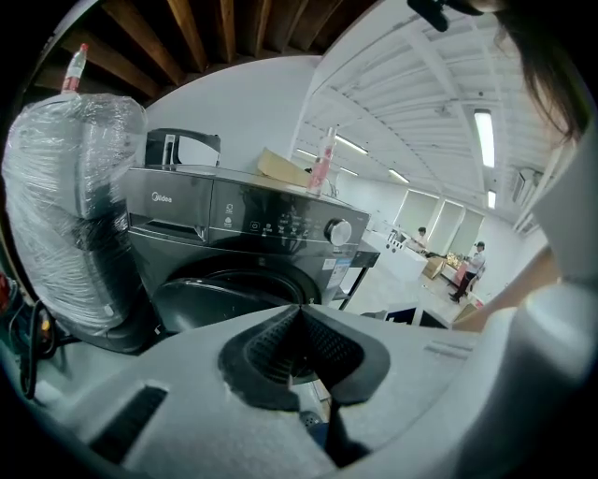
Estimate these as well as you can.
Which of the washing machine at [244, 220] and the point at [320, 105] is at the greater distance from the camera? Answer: the point at [320, 105]
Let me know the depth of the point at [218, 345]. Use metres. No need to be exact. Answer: 0.05 m
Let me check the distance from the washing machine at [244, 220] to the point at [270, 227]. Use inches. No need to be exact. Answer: 2 in
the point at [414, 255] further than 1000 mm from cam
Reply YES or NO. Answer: YES
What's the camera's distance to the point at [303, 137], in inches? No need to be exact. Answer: 163 in
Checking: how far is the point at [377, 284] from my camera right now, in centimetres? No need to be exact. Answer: 227 cm
